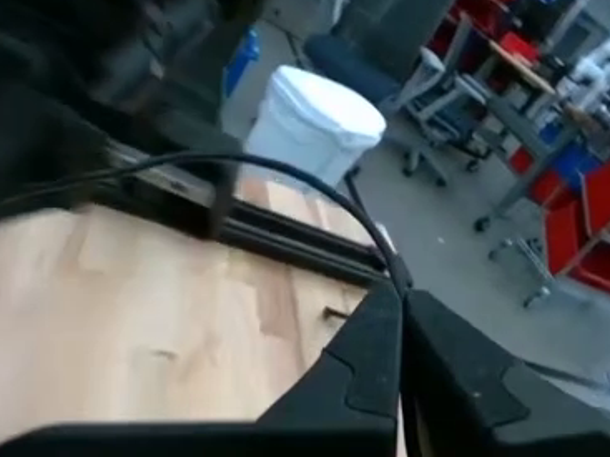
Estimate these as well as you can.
> Where along the depth axis is point (605, 208), counting from the camera? Answer in a sentence.
Relative to the camera, point (605, 208) sits at a depth of 2.73 m.
> Where along the depth axis is point (319, 133), counting from the camera? Answer in a sentence.
Relative to the camera, point (319, 133) sits at a depth of 1.71 m.
> Where along the depth axis is point (570, 346), counting from the camera? Answer in a sentence.
Relative to the camera, point (570, 346) sits at a depth of 2.84 m.
> Where along the depth axis is point (210, 88), counting from the camera? Answer in a sentence.
Relative to the camera, point (210, 88) sits at a depth of 0.54 m.
> Where along the depth axis is point (512, 311), counting from the camera? Answer in a sentence.
Relative to the camera, point (512, 311) sits at a depth of 2.79 m.
> Where along the depth axis is point (255, 221), counting from the camera? Answer in a sentence.
Relative to the camera, point (255, 221) sits at a depth of 0.67 m.
> camera to point (363, 92) distance pls
Answer in a sentence.
Relative to the camera, point (363, 92) sits at a depth of 2.61 m.
